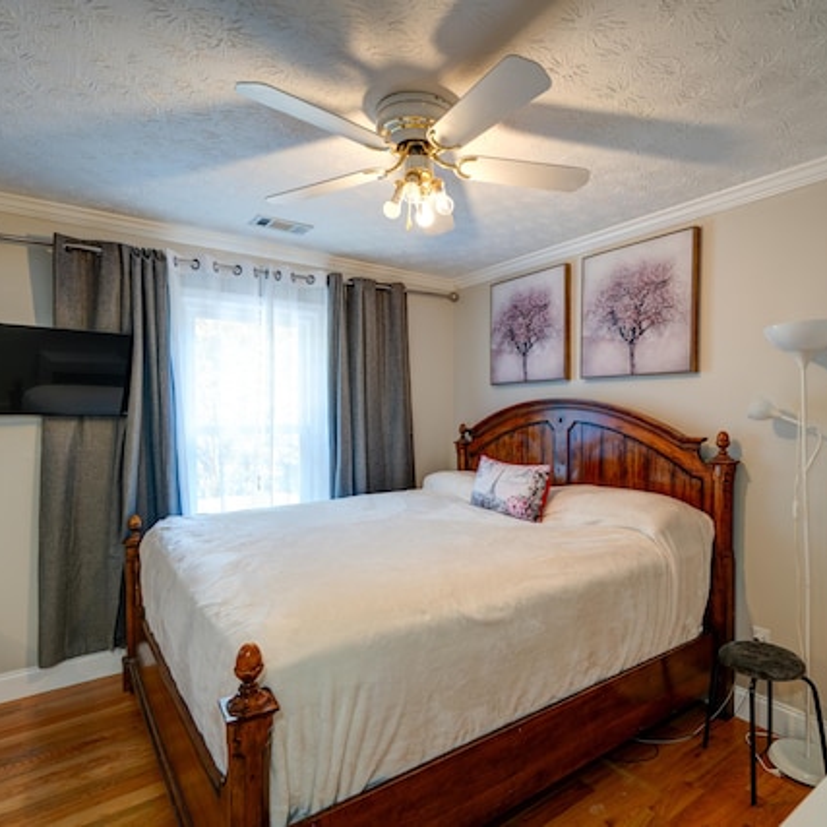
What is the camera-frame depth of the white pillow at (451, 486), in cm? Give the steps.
Edges: (424, 477), (472, 489)
Real span across the view ≈ 33.6 cm
Apparent span = √((472 - 424)² + (489 - 477)²) = 49 px
Focal length ≈ 510 px
Distance from the camera = focal length × real span / apparent span = 510 × 33.6 / 49 = 349.7 cm
